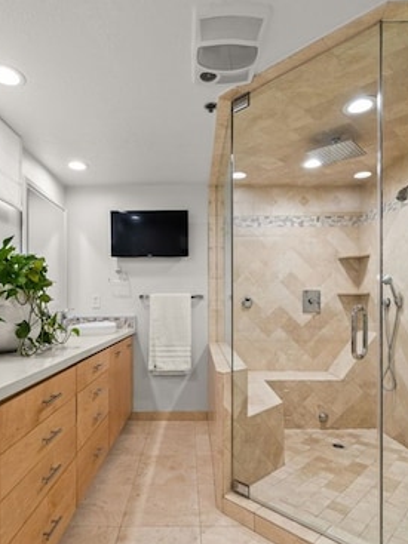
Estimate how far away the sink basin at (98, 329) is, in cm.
259.8
